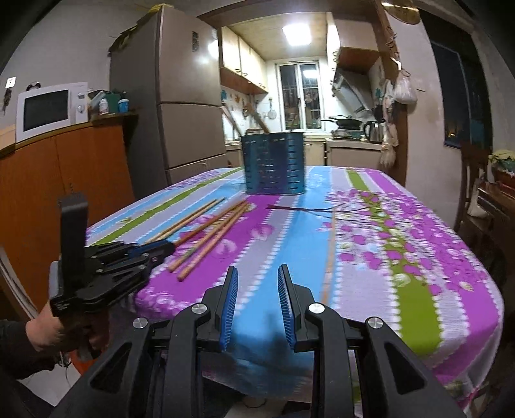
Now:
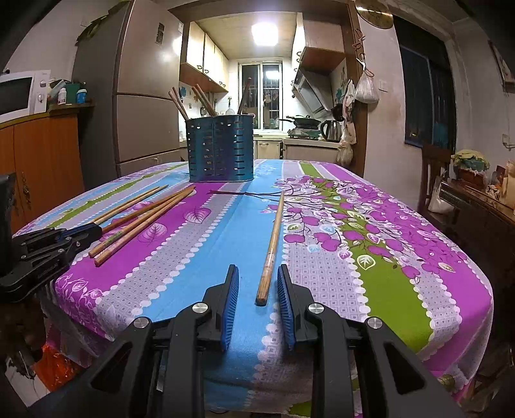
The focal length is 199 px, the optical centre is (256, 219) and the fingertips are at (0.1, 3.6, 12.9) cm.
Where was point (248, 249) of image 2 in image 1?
[309, 268]
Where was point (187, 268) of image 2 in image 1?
[263, 284]
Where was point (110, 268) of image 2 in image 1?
[193, 283]
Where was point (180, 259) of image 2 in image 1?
[254, 275]
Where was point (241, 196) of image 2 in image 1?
[298, 212]
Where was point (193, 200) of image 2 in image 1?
[254, 216]
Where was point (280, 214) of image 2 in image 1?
[333, 232]
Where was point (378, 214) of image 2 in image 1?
[416, 232]
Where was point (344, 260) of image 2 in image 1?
[383, 278]
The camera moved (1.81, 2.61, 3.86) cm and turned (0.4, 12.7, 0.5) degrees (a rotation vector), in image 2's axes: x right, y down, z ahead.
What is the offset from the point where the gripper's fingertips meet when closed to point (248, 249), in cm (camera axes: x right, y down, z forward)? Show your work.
Same point in image 1: (309, 268)
Lens distortion: too large to triangulate
Estimated depth ≈ 16.8 cm
Right of the camera = (x - centre x) × depth / focal length = (248 - 256) × 16.8 / 199 = -0.7 cm
Down from the camera = (y - centre y) × depth / focal length = (249 - 219) × 16.8 / 199 = 2.5 cm
From the fingertips = (right, down, depth) - fingertips = (-0.7, 2.5, 16.8) - (0.1, 3.6, 12.9) = (-0.8, -1.1, 3.9) cm
Between the fingers? no
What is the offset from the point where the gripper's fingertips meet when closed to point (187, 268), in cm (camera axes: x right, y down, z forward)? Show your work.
Same point in image 1: (263, 284)
Lens distortion: too large to triangulate
Estimated depth ≈ 14.2 cm
Right of the camera ≈ -5.2 cm
Down from the camera ≈ 3.8 cm
From the fingertips = (right, down, depth) - fingertips = (-5.2, 3.8, 14.2) - (0.1, 3.6, 12.9) = (-5.3, 0.2, 1.3) cm
Between the fingers? no
